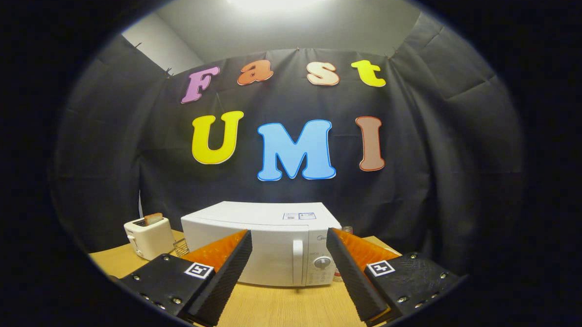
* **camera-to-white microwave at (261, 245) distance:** 12 in.
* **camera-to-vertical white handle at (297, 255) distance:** 11 in.
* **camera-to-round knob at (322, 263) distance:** 12 in.
